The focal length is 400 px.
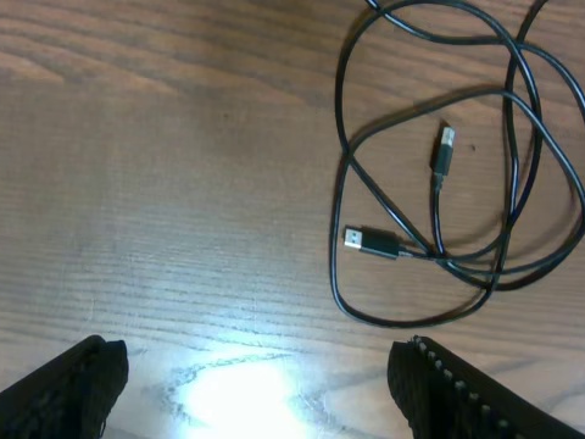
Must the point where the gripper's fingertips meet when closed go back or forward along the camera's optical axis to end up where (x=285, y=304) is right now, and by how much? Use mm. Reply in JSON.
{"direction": "forward", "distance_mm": 196}

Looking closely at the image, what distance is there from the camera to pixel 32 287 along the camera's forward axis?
0.26 metres

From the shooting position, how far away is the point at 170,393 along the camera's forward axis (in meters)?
0.28

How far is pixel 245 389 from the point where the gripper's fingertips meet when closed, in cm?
21.9

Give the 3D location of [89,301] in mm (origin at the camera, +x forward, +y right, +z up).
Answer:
(264, -141, -57)

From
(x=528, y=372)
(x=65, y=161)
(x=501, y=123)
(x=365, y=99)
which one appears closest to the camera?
(x=65, y=161)

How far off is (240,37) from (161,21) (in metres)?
0.05

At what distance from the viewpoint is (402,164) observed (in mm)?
295

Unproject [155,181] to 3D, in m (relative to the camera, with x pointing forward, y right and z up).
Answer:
(0.264, -0.094, 0.026)

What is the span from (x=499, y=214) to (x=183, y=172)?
0.24 m

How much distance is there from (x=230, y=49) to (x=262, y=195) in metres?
0.10

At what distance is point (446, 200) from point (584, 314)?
154 mm

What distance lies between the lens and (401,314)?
1.009 ft

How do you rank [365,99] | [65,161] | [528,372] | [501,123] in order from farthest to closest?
[528,372], [501,123], [365,99], [65,161]

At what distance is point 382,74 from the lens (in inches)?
11.21

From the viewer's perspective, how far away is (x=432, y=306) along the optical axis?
31.1 centimetres

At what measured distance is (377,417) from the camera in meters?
0.31

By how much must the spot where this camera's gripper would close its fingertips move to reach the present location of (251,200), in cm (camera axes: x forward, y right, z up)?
(18.3, -2.0, 4.7)

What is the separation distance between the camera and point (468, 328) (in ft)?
1.05

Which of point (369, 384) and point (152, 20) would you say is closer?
point (152, 20)

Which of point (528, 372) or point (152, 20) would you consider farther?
point (528, 372)

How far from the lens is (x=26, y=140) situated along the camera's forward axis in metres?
0.25

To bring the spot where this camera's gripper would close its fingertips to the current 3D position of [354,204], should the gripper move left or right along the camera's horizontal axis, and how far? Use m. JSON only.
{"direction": "right", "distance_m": 0.053}

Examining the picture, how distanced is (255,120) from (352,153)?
72 millimetres

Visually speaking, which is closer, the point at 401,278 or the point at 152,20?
the point at 152,20

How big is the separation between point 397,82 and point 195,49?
143 millimetres

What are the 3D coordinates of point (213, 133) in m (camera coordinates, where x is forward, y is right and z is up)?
(0.268, -0.054, 0.059)
